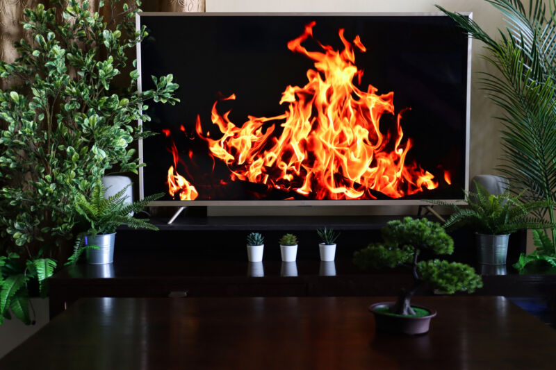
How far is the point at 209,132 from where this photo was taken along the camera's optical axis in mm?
2748

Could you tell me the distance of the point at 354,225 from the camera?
2.62 m

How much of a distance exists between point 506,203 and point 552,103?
53cm

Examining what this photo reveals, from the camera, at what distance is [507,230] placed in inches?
94.1

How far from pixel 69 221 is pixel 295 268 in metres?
1.09

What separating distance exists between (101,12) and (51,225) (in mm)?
1225

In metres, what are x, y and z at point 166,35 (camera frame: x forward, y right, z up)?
(2.72, -0.58, 0.78)

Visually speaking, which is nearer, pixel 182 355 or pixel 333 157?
pixel 182 355

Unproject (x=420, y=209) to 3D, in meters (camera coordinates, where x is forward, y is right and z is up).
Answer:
(2.97, 0.81, -0.14)

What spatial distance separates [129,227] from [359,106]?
4.39 feet

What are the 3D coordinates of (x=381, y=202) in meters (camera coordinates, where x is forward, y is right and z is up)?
(2.79, 0.55, -0.09)

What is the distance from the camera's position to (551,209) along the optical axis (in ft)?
8.32

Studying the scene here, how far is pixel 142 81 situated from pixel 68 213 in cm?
78

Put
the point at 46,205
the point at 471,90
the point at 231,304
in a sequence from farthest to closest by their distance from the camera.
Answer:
the point at 471,90
the point at 46,205
the point at 231,304

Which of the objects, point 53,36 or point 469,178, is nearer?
point 53,36

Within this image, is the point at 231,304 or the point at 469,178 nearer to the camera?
the point at 231,304

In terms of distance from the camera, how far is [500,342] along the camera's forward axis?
116cm

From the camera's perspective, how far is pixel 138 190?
2.96m

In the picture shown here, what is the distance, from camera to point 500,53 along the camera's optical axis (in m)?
2.62

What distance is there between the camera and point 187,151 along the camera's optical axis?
2754mm

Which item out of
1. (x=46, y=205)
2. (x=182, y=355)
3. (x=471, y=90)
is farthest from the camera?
(x=471, y=90)

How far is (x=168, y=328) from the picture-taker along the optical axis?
49.8 inches

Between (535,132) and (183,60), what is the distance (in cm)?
181
